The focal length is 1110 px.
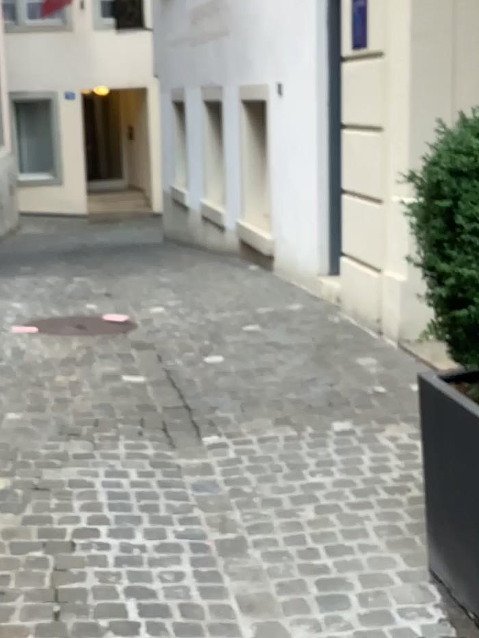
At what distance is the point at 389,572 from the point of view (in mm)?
3275

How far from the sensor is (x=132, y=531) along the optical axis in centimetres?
354

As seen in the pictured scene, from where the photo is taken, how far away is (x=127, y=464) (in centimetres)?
409

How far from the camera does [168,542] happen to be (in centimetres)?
348

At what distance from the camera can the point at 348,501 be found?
3.79 meters

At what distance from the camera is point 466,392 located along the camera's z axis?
2.96 m

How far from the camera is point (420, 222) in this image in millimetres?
2835

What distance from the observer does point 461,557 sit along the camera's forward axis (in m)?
2.93
